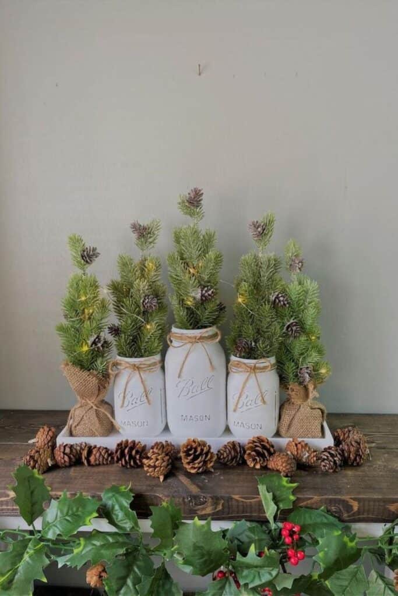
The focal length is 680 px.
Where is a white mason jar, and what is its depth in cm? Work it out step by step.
Pixel: (196, 382)
Edges: (193, 329), (199, 437)
Size in pixels = √((199 − 193)² + (437 − 329)²) = 108 px
True size ≈ 16.9 cm
Distance = focal length × true size / size in pixels = 680 × 16.9 / 108 = 106.4 cm
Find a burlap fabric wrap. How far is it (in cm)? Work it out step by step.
Pixel: (89, 403)
Edges: (80, 368), (97, 436)
Size in pixels = √((97 − 80)² + (436 − 368)²) = 70 px
True size ≈ 11.2 cm
Distance = focal length × true size / size in pixels = 680 × 11.2 / 70 = 108.8 cm
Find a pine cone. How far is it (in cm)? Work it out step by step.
Pixel: (158, 460)
Edges: (152, 477), (166, 441)
Size in pixels = √((166 − 152)² + (477 − 441)²) = 39 px
True size ≈ 5.7 cm
Distance = focal length × true size / size in pixels = 680 × 5.7 / 39 = 99.4 cm
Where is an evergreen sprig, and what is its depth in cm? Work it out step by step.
Pixel: (307, 326)
Edges: (294, 241), (305, 383)
Size in pixels = √((305 − 294)² + (383 − 241)²) = 142 px
True size ≈ 22.6 cm
Distance = focal length × true size / size in pixels = 680 × 22.6 / 142 = 108.2 cm
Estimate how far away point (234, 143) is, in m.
1.155
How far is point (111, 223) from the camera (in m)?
1.189
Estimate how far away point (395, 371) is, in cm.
121.0
